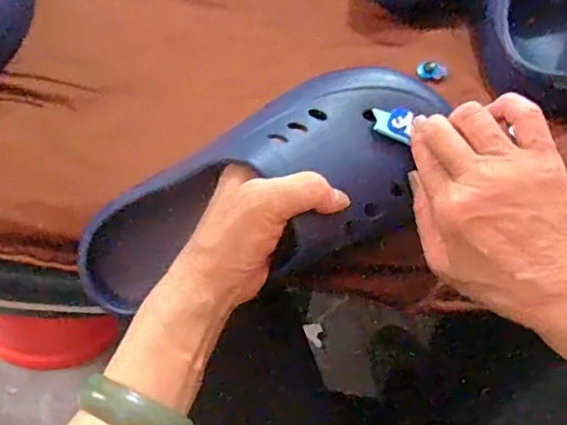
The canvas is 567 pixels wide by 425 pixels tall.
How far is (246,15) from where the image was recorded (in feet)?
1.768

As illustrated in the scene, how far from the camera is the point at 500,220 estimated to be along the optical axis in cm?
29.5

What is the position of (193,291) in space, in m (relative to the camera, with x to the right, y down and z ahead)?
(-0.049, 0.043, 0.314)

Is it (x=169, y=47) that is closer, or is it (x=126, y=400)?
(x=126, y=400)

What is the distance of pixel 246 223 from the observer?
0.307 m

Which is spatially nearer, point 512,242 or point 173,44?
point 512,242

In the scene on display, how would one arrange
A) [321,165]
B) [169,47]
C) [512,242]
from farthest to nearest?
[169,47]
[321,165]
[512,242]

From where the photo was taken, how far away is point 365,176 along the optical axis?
0.361 metres

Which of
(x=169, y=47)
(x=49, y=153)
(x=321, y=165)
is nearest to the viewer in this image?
(x=321, y=165)

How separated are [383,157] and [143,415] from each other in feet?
0.679

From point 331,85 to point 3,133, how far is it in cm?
26.4

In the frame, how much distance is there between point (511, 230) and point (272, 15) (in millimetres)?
334

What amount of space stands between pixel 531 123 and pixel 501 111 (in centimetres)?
1.9

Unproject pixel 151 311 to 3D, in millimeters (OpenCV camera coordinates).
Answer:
(-72, 54, 313)

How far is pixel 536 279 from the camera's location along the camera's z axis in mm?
294

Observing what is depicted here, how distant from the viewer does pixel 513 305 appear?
0.303 metres

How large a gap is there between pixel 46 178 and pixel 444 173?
0.985 feet

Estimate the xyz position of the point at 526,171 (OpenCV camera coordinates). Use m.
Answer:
(0.125, -0.021, 0.301)

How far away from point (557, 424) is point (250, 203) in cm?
27.0

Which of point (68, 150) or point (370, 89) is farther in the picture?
point (68, 150)

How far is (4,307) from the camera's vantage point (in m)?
0.607

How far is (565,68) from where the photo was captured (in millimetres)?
482

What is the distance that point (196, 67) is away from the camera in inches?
20.01
